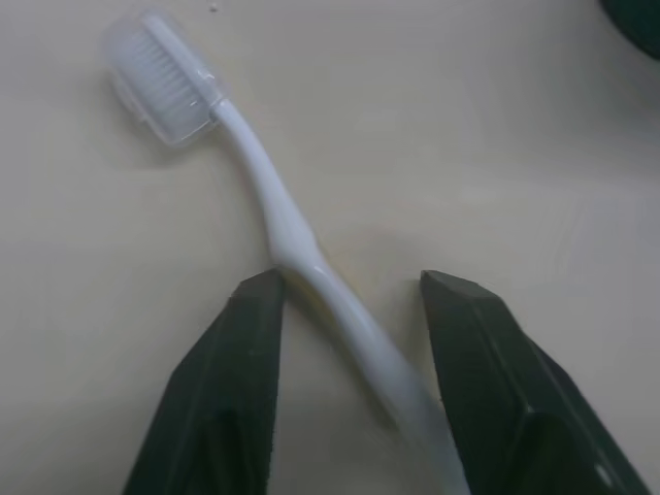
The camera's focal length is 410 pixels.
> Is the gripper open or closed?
The gripper is open, with a gap between its two fingers.
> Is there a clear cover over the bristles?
Yes, a clear plastic cover is over the bristles.
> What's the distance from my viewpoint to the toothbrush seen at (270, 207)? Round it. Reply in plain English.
10 cm from the camera.
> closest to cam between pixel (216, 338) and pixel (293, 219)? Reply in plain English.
Looks like pixel (216, 338).
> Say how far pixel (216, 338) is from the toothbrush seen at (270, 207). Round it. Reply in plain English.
Close to 4 cm.
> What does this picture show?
A white toothbrush with a clear cover on its head lies on a pale surface, with two dark gripper fingers reaching in from the bottom and a dark object partly visible in the top right corner.
